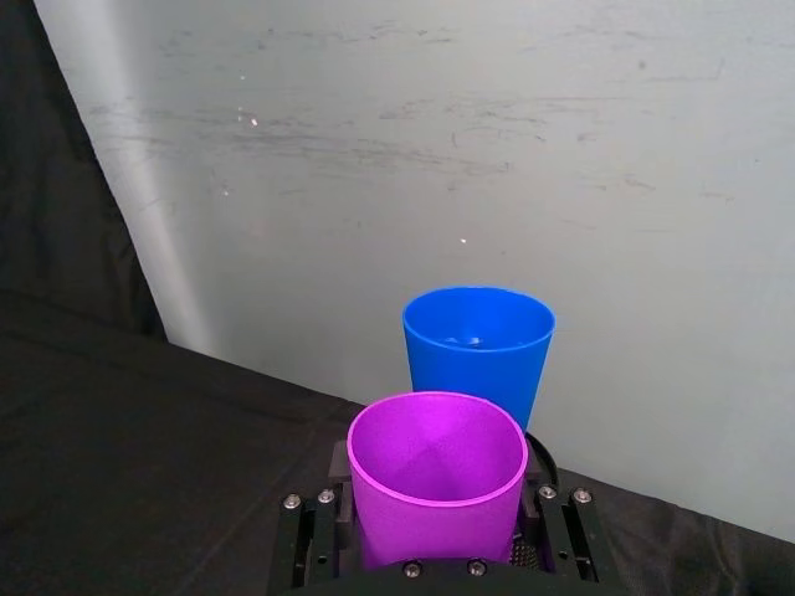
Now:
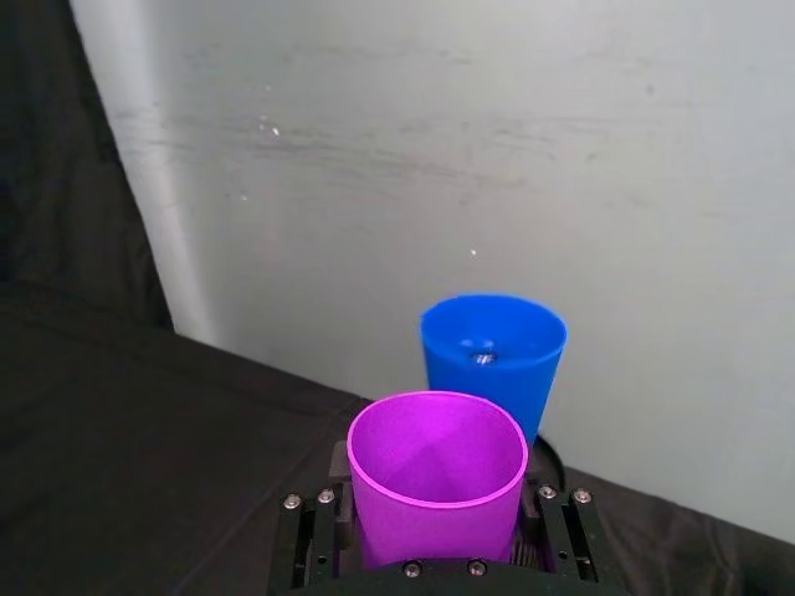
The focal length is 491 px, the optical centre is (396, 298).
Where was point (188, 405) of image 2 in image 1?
[167, 416]
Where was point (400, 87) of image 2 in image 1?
[380, 71]
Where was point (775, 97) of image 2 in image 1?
[774, 67]
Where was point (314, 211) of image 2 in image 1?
[299, 204]
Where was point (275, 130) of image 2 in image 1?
[253, 121]
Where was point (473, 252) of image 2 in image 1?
[462, 241]
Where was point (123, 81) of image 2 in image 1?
[95, 75]
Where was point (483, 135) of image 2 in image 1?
[468, 119]
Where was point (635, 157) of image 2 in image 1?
[627, 136]
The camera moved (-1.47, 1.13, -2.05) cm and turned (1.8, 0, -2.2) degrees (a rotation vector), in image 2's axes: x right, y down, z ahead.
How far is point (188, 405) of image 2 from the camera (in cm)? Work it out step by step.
Same point in image 1: (167, 416)
Lens distortion: small
With the camera's turn undone = (167, 416) rotated by (-1.8, 0, 2.2) degrees = (161, 423)
Parallax in x = 161 - 188 = -27 px
Pixels from centre = 161 - 396 = -235 px
Depth = (focal length · move right - pixels from centre · move ahead) / parallax = (491 · (-1.47) - (-235) · (-2.05)) / (-27) = (-721.77 - 481.75) / (-27) = -1203.52 / (-27) = 44.6 cm
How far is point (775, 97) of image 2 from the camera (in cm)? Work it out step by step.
Same point in image 1: (774, 67)
Lens distortion: small
With the camera's turn undone = (774, 67) rotated by (-1.8, 0, 2.2) degrees = (777, 100)
Parallax in y = 100 - 97 = 3 px, too small to triangulate
Depth by eye ≈ 45.6 cm
